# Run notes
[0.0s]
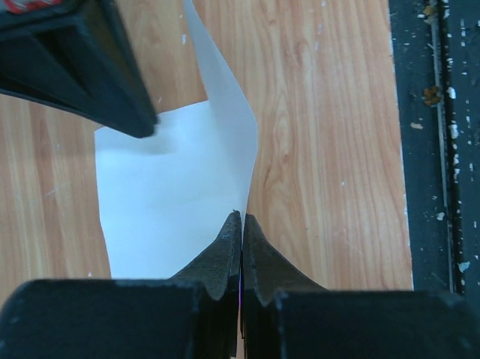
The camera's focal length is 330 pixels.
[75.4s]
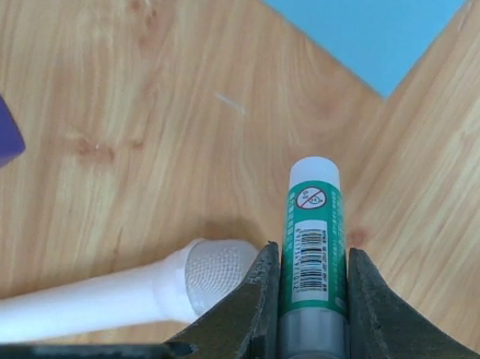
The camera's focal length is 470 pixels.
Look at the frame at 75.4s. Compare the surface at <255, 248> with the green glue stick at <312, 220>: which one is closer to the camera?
green glue stick at <312, 220>
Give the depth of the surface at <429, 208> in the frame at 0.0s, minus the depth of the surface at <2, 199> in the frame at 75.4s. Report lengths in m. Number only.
-0.134
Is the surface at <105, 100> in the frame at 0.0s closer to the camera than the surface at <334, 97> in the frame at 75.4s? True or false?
true
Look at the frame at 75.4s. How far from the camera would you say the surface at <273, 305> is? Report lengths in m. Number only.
0.103
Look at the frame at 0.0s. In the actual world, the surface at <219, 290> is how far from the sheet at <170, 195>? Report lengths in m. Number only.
0.177
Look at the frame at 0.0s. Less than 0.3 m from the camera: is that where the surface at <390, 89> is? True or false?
true
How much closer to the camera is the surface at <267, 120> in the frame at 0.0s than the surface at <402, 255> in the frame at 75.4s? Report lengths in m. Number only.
0.038
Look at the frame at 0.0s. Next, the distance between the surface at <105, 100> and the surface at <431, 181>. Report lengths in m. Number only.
0.206
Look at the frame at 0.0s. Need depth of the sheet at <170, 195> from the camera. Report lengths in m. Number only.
0.238
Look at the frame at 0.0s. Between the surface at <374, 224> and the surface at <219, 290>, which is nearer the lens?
surface at <219, 290>
